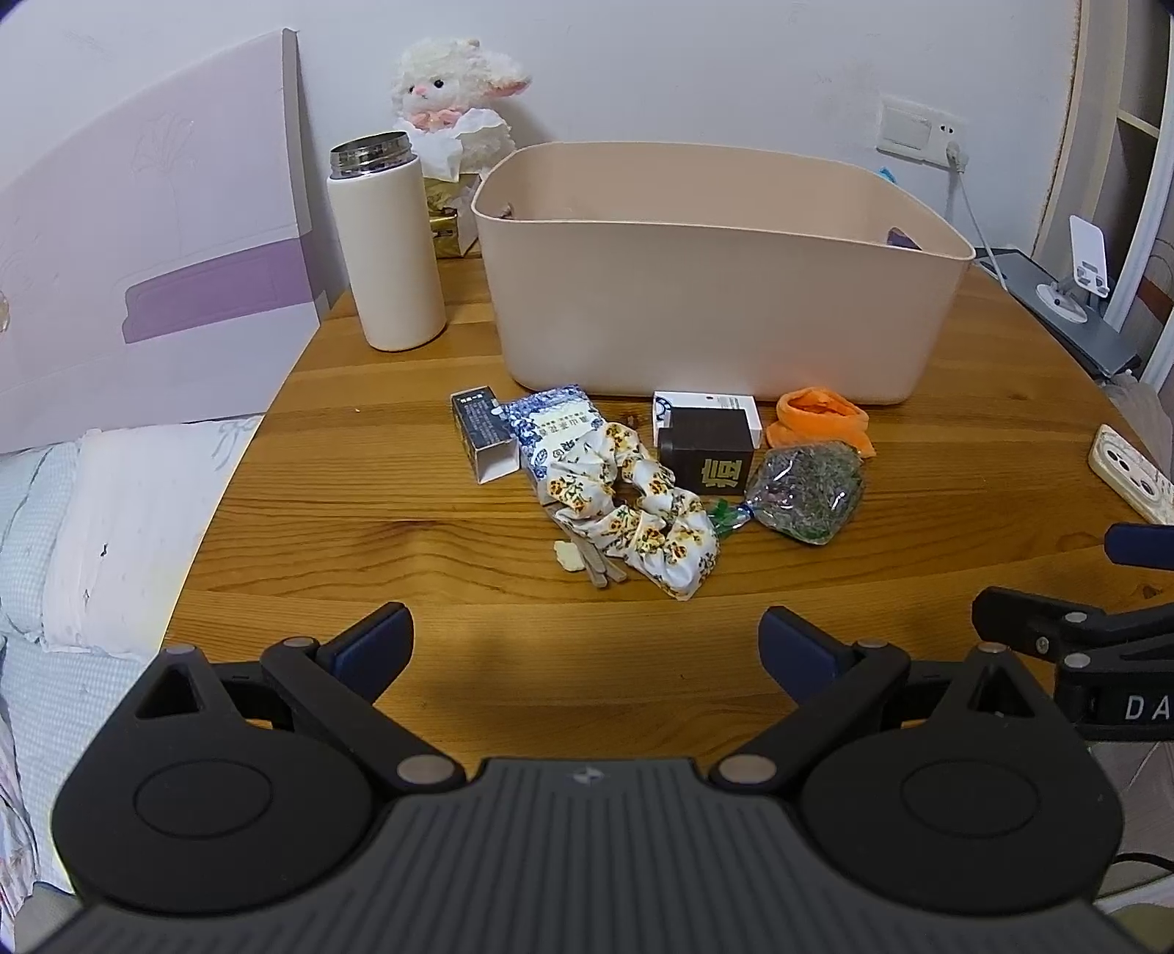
How far do you reckon the beige plastic bin at pixel (720, 309) is from the brown box at pixel (709, 456), in cm? Use a full sentence.
Taking depth into account, the beige plastic bin at pixel (720, 309) and the brown box at pixel (709, 456) are 7.7 centimetres apart.
How far do you reckon the small dark box at pixel (481, 434) is from the floral scrunchie at pixel (639, 522), in cm? Use a full sentence.
Taking depth into account, the small dark box at pixel (481, 434) and the floral scrunchie at pixel (639, 522) are 9.6 centimetres apart.
How far do you reckon the blue-patterned packet at pixel (555, 430) is from the orange cloth at pixel (822, 419), in cm? Use a full sentence.
Taking depth into account, the blue-patterned packet at pixel (555, 430) and the orange cloth at pixel (822, 419) are 14.3 centimetres apart.
How far do you reckon the white thermos at pixel (386, 250) is from the round wooden table at pixel (441, 558), in cm? Use a full sentence.
Taking depth into account, the white thermos at pixel (386, 250) and the round wooden table at pixel (441, 558) are 20.8 centimetres apart.
5.4 centimetres wide hole, the small dark box at pixel (481, 434) pass or not
Yes or no?
Yes
Which one is farther, camera-wise: the floral scrunchie at pixel (639, 522) or the orange cloth at pixel (822, 419)? Use a full sentence.
Of the two, the floral scrunchie at pixel (639, 522) and the orange cloth at pixel (822, 419), the farther is the orange cloth.
